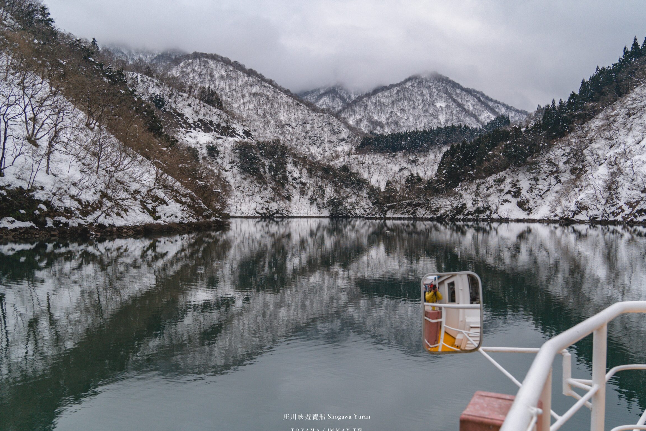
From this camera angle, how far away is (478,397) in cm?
261

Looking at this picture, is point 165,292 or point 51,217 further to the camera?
point 51,217

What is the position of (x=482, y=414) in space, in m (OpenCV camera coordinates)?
(0.93, 1.17, 2.44)

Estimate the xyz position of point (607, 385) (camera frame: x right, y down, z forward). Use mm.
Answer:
(6872, 4105, 10020)

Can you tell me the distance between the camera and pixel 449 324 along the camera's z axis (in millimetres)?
3610

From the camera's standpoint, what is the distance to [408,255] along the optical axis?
1337 inches

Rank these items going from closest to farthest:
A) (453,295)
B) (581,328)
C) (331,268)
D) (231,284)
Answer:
(581,328) → (453,295) → (231,284) → (331,268)

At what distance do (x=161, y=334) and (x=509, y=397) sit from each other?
12.6 m

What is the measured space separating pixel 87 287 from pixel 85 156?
3589cm

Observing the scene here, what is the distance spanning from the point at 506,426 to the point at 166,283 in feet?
70.0

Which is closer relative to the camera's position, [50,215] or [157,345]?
[157,345]

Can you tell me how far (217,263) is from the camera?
28376 mm

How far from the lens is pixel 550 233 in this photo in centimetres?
5697

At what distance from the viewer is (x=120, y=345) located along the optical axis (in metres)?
12.2

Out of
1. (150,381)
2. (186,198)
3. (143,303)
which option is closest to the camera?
(150,381)

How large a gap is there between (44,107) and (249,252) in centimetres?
3295

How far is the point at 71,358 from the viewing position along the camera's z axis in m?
11.0

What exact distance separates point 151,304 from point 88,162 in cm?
4044

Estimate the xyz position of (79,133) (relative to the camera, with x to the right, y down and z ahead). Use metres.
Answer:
(-29.15, -9.84, 50.91)

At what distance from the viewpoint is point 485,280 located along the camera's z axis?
22740 mm

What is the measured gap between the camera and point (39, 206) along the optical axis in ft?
138

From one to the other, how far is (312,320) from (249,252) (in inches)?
804

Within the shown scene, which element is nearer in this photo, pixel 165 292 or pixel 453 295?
pixel 453 295
